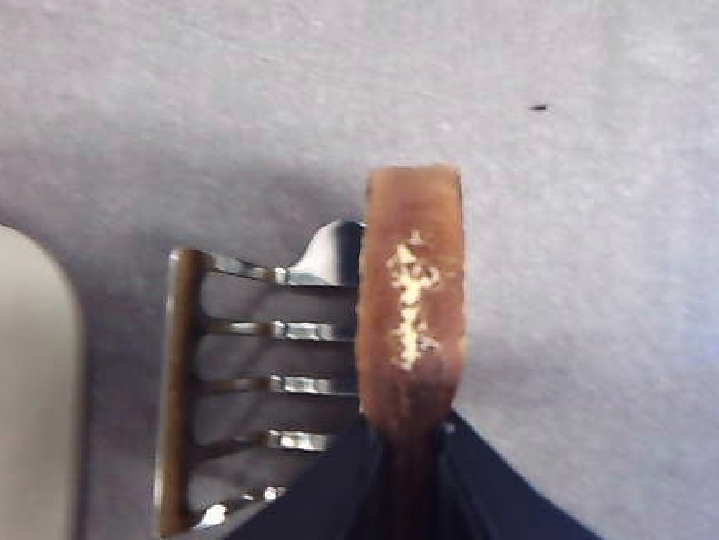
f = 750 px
The distance from the rack at x=178, y=376 to the brown crust at x=408, y=295 is 7.2in.
The distance between the camera and the brown crust at x=408, y=295 comes out to 4.5in.
The vector from point x=647, y=442 to point x=397, y=412 has a length of 6.2in.
The rack at x=178, y=376 lies at roughly 11.0in from the camera.
As for point x=185, y=158 and point x=397, y=412, the farther away is point x=185, y=158.
Point x=397, y=152 sits 10.6in from the camera.
